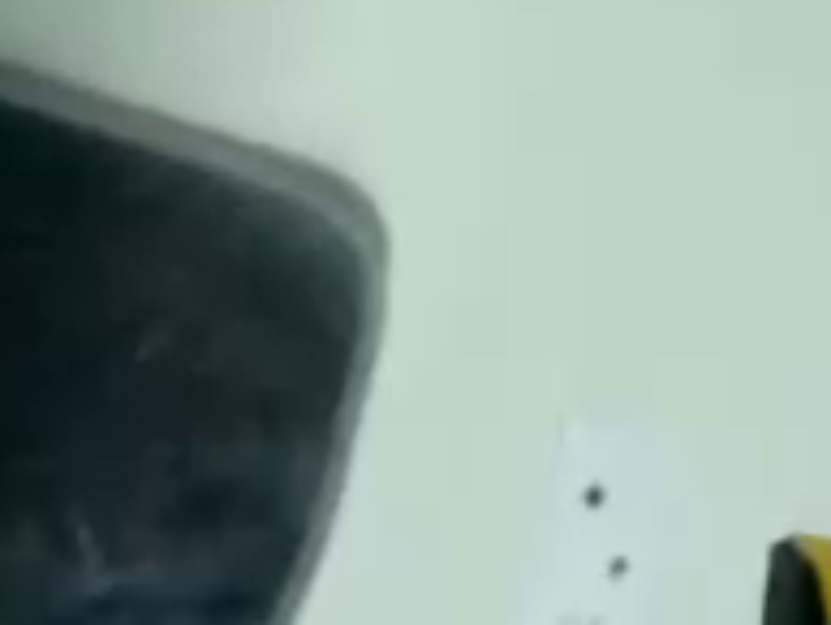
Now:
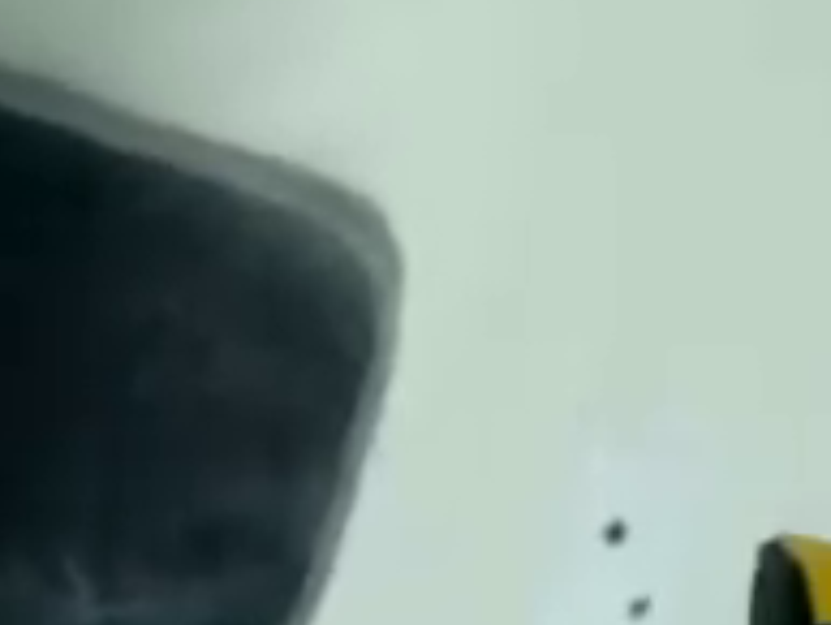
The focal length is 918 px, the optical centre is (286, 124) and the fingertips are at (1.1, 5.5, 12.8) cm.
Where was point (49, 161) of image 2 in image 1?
[46, 152]
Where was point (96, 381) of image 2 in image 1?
[94, 360]
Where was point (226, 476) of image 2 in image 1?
[223, 449]
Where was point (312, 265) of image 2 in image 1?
[300, 246]
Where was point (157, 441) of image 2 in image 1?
[154, 417]
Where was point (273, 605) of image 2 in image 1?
[271, 572]
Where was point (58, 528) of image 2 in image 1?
[64, 497]
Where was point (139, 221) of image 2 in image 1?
[129, 206]
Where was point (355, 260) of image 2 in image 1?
[343, 241]
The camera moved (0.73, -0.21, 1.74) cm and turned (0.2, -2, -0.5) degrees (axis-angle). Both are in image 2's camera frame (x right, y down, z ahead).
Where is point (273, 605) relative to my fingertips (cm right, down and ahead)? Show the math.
Match in image 1: (271, 572)
Lens distortion: too large to triangulate
Depth ≈ 24.5 cm
Right of the camera ≈ -0.4 cm
Down from the camera ≈ 14.2 cm
Offset = (right, down, depth) − fingertips = (-0.4, 14.2, 24.5) − (1.1, 5.5, 12.8) = (-1.5, 8.7, 11.7) cm
Between the fingers? no
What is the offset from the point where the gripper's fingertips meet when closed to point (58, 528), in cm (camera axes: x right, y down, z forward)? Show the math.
Match in image 1: (64, 497)
Lens distortion: too large to triangulate
Depth ≈ 23.9 cm
Right of the camera ≈ -6.5 cm
Down from the camera ≈ 11.5 cm
Offset = (right, down, depth) − fingertips = (-6.5, 11.5, 23.9) − (1.1, 5.5, 12.8) = (-7.6, 6.0, 11.1) cm
Between the fingers? no
